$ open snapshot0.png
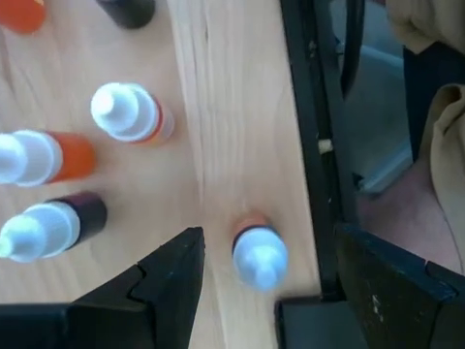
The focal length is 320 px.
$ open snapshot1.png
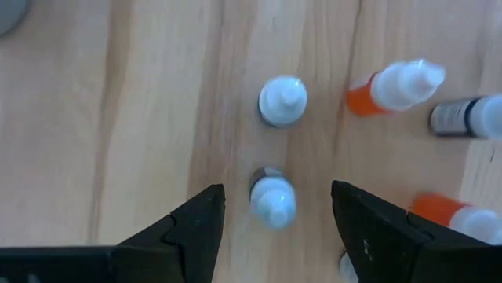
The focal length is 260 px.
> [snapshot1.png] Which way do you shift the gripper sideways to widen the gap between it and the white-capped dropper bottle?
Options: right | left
left
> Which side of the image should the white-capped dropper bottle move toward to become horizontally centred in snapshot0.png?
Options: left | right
right
